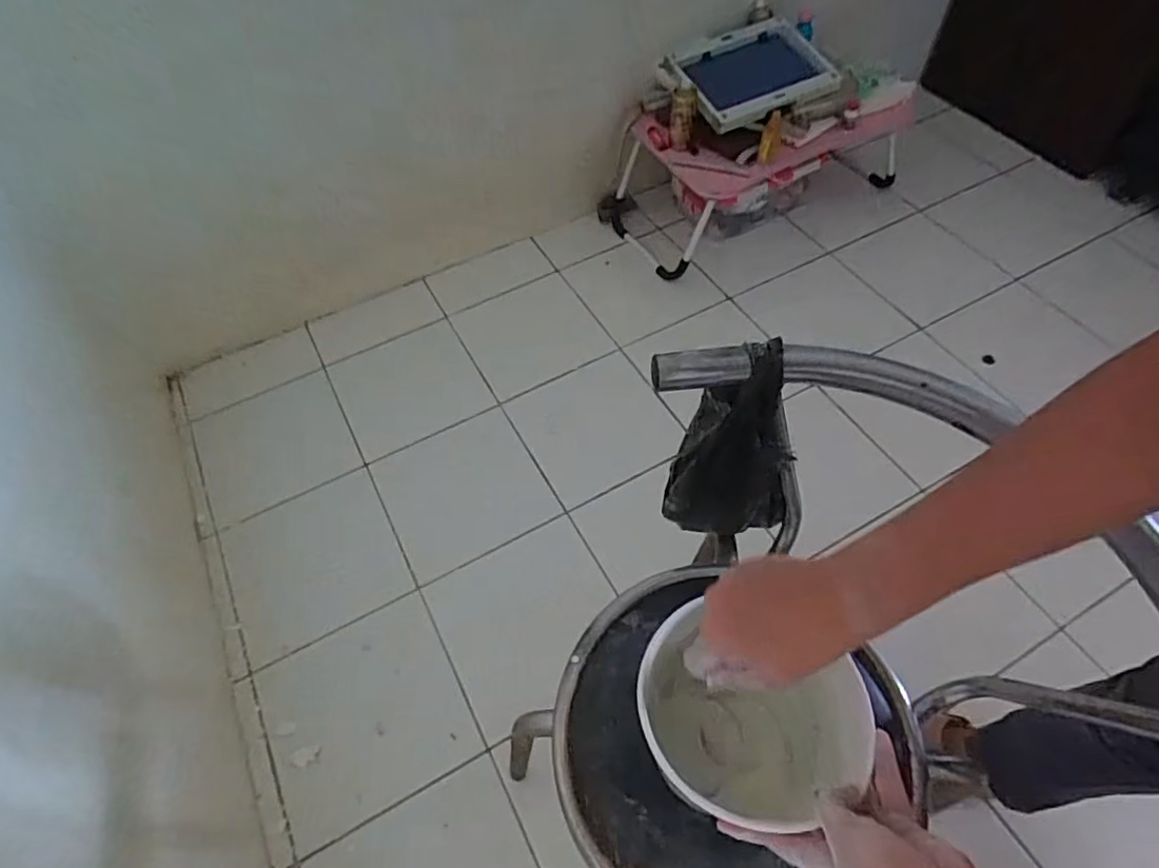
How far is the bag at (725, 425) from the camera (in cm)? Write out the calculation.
Opposite edges: (765, 343), (744, 532)
Physical size ≈ 18.5 cm
Size in pixels = √((765 − 744)² + (532 − 343)²) = 190 px
Focal length ≈ 640 px
Distance from the camera = focal length × physical size / size in pixels = 640 × 18.5 / 190 = 62.3 cm
